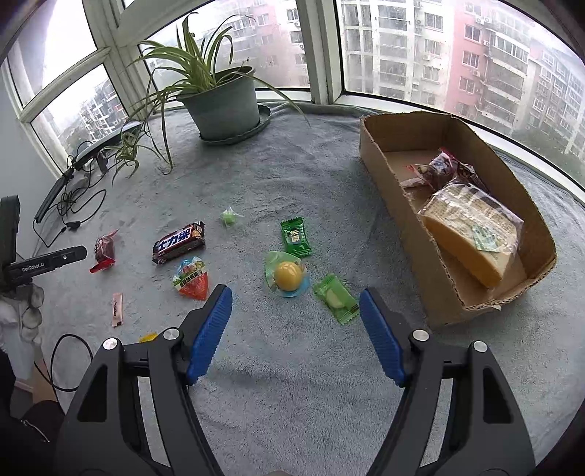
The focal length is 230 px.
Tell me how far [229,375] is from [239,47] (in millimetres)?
618

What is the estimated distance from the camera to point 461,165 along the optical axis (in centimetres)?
20.1

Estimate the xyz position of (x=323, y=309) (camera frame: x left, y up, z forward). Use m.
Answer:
(-0.026, -0.069, 0.192)

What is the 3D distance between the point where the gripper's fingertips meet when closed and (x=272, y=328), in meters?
0.080

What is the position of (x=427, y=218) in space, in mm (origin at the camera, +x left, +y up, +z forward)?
(-128, 12, 190)

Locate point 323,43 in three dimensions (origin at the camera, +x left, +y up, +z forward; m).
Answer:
(-0.053, 0.332, 0.295)

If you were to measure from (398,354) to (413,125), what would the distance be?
309 mm

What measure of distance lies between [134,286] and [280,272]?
0.202 meters

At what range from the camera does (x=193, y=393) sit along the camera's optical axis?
155 millimetres

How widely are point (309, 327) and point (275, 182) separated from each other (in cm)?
19.0

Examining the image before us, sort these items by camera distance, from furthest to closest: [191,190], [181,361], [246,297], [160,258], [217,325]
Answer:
[191,190]
[160,258]
[246,297]
[217,325]
[181,361]

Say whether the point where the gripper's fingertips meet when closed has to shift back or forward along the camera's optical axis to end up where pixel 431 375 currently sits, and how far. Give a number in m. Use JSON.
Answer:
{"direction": "back", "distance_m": 0.079}

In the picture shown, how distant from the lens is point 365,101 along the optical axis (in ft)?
1.236

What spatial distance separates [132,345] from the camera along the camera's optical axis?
63 mm

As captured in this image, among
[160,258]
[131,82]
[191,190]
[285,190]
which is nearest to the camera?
[160,258]

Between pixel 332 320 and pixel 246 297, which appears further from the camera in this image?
pixel 246 297

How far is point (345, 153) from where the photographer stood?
1.023 ft

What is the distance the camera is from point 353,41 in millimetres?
299

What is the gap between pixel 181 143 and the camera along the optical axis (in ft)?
1.414

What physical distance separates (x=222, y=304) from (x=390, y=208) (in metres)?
0.193

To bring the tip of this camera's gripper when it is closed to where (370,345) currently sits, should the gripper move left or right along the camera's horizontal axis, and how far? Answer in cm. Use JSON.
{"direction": "right", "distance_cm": 6.4}

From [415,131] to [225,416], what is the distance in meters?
0.408

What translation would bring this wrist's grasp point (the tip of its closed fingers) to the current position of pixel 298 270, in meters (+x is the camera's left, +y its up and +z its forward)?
(-0.003, 0.001, 0.075)

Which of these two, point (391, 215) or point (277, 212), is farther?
point (277, 212)

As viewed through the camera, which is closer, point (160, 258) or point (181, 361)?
point (181, 361)

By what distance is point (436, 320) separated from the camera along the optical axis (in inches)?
5.84

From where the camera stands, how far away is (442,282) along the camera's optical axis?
0.435 ft
